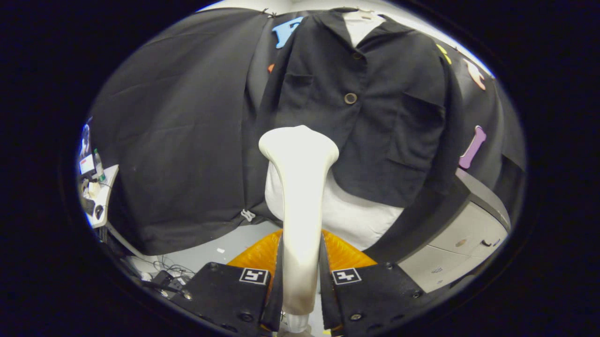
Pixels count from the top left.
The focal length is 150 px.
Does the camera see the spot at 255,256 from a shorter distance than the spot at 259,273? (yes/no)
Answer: no
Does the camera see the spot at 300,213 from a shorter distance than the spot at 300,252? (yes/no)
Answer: no
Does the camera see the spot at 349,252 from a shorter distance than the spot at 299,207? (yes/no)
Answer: yes
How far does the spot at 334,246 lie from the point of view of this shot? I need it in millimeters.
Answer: 105 millimeters
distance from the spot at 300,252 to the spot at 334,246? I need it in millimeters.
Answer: 28 millimeters
